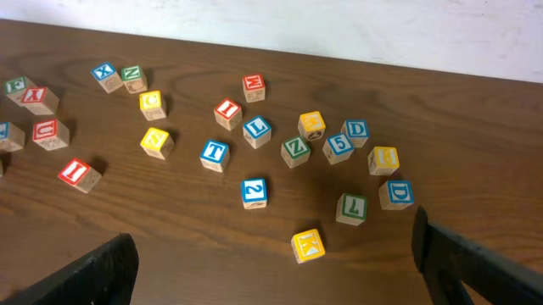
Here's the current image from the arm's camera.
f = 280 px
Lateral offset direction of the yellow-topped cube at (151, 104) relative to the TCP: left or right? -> left
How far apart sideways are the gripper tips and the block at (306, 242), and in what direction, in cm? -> 4.3 cm to the right
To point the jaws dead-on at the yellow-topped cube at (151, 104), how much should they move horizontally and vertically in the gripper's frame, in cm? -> 17.4 cm to the left, then 3.4 cm down
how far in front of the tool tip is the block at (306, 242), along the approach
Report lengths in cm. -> approx. 17.5 cm
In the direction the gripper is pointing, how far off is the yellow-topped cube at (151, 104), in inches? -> approx. 12.7 in
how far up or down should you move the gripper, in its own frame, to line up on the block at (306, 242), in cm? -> 15.8 cm down
